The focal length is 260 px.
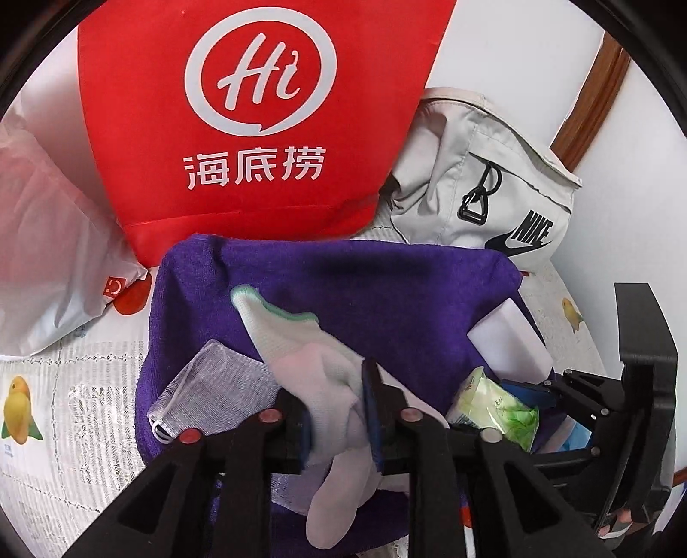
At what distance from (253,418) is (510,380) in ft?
0.746

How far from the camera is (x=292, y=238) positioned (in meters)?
0.221

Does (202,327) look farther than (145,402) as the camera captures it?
Yes

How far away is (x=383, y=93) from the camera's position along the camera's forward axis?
133mm

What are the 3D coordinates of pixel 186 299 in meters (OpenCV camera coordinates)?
(-0.109, 0.001, 0.167)

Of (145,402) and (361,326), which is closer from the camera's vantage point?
(145,402)

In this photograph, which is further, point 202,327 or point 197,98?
point 202,327

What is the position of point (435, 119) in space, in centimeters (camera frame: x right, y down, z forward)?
(8.7, -16.2, 18.7)

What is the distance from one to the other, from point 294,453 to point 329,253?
160 millimetres

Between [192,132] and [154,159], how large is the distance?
3.1cm

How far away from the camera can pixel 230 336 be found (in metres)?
0.178

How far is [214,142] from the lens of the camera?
12.7 centimetres

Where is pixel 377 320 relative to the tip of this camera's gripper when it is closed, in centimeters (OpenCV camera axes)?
(3.2, -1.6, 8.6)

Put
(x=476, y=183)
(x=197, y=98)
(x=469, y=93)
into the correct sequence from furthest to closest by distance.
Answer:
(x=476, y=183) > (x=469, y=93) > (x=197, y=98)

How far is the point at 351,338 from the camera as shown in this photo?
0.202m

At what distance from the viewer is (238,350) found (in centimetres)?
17.4

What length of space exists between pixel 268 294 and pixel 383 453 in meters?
0.158

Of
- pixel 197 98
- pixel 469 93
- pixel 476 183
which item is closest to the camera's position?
pixel 197 98

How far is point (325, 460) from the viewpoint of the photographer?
97 millimetres

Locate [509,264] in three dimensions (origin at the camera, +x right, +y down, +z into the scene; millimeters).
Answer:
(198, -39, 258)

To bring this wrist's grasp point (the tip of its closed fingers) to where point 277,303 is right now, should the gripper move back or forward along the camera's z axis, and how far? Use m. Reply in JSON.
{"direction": "forward", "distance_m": 0.069}

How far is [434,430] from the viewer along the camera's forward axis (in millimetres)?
67

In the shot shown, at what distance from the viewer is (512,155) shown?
191mm

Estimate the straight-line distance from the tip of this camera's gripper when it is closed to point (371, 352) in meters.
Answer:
0.074

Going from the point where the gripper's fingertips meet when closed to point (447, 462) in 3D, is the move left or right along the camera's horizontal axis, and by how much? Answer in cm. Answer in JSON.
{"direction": "right", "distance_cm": 2.8}

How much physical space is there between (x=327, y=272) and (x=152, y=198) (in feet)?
0.492

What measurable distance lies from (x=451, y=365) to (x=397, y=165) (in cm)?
19.0
